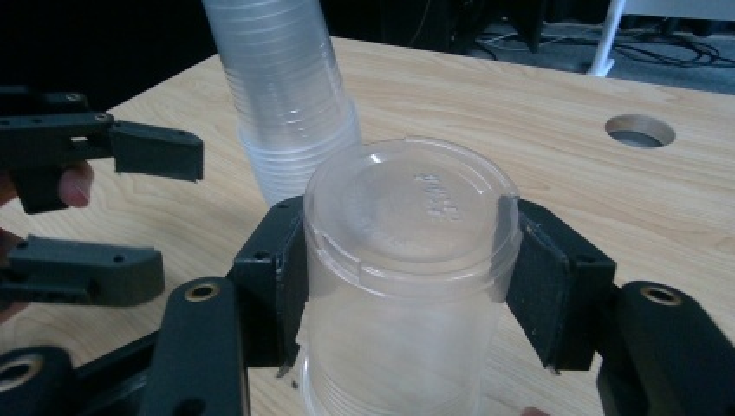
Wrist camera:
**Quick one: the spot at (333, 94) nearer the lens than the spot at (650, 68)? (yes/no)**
Yes.

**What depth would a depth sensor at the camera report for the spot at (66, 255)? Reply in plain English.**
Depth: 118 mm.

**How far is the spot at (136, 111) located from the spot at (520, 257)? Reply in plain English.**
Around 512 mm, point to point.

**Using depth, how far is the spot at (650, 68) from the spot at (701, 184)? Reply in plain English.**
Approximately 1608 mm.

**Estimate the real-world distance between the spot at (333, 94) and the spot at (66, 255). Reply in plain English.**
Estimated: 133 mm.

